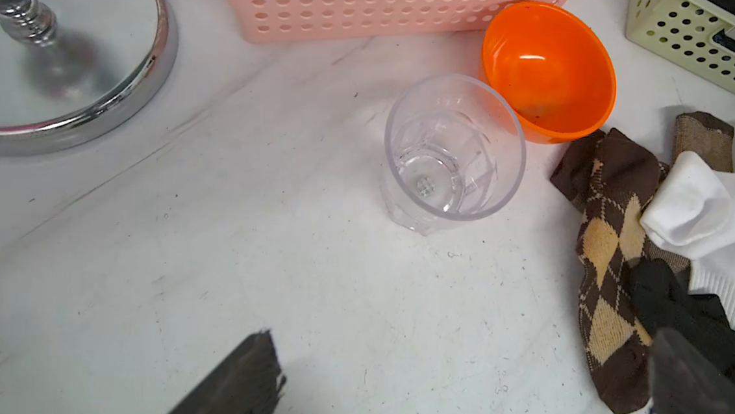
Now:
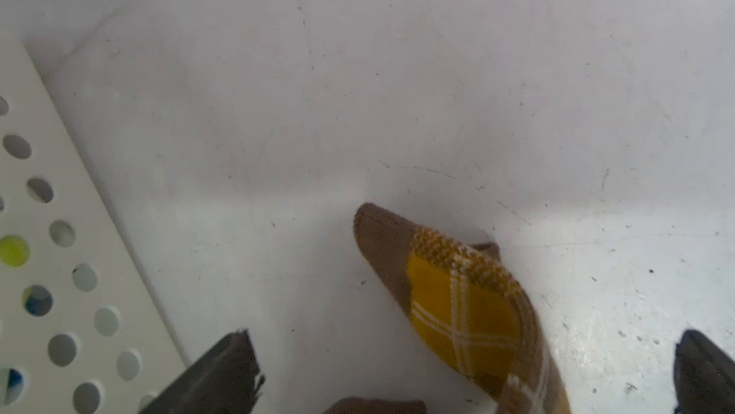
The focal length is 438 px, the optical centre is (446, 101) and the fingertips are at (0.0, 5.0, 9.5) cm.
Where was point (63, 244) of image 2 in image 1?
out of view
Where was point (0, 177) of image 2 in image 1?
out of view
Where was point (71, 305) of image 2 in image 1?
out of view
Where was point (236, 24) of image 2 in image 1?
[108, 344]
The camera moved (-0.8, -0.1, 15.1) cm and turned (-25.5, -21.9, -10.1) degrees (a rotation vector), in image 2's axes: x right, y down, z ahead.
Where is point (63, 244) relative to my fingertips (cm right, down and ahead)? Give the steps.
Match in image 1: out of view, so can't triangulate
Depth ~ 13.7 cm
Right of the camera ~ -12.0 cm
Down from the camera ~ 4.2 cm
Offset = (right, down, depth) - fingertips = (-12.0, 4.2, 13.7) - (0.0, 5.0, 9.5) = (-12.0, -0.8, 4.2) cm
Would the fingertips close on that exact spot? no
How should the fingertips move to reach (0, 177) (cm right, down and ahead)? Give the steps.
Match in image 1: out of view, so can't triangulate
Depth ~ 12.6 cm
Right of the camera ~ -12.9 cm
Down from the camera ~ 2.0 cm
Offset = (right, down, depth) - fingertips = (-12.9, 2.0, 12.6) - (0.0, 5.0, 9.5) = (-12.9, -3.0, 3.1) cm
Would the fingertips close on that exact spot? no
